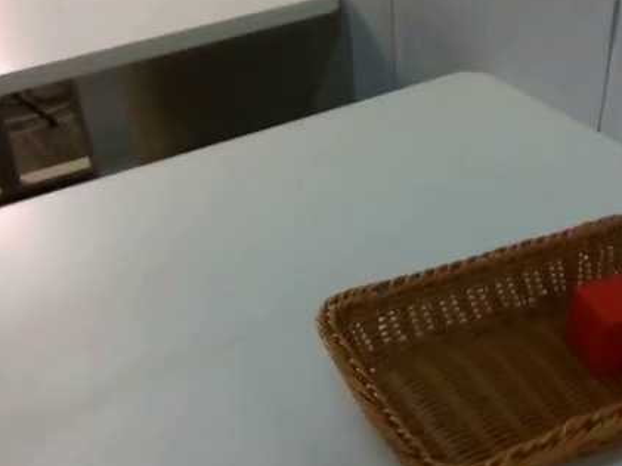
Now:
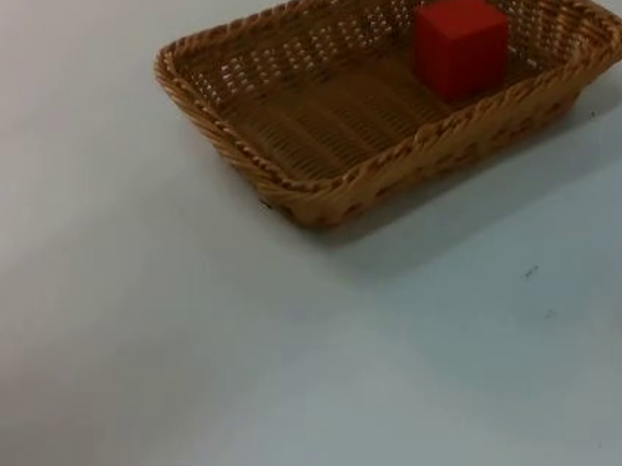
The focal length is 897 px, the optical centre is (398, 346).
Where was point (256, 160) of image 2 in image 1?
[401, 432]
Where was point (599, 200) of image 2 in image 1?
out of view
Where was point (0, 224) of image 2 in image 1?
[148, 448]
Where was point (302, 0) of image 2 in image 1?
[464, 262]
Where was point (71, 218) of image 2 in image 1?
[215, 451]
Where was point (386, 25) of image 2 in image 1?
[541, 289]
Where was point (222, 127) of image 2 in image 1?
[372, 392]
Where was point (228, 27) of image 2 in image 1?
[391, 283]
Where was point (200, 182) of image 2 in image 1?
[341, 429]
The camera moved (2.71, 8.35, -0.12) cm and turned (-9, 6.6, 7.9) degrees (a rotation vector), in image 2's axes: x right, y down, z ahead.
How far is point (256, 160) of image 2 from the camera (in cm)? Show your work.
Same point in image 1: (401, 432)
Lens distortion: small
Without the rotation = (401, 432) rotated by (9, -6.6, -7.9) degrees = (300, 297)
Parallax in y = 297 - 160 = 137 px
Pixels from centre = 297 - 346 = -49 px
Depth = (focal length * move down - pixels from centre * move ahead) / parallax = (897 * 8.35 - (-49) * (-0.12)) / 137 = (7489.95 - 5.88) / 137 = 7484.07 / 137 = 54.6 cm
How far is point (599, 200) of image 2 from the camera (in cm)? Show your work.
Same point in image 1: out of view, so can't triangulate
Depth by eye ~ 61.1 cm
